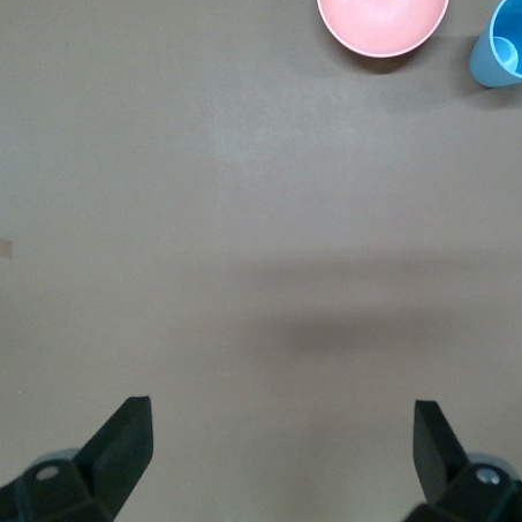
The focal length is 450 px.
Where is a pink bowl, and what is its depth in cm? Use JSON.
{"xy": [380, 12], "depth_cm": 48.4}
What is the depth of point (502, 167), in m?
0.515
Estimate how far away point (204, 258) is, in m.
0.544
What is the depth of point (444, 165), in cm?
51.7
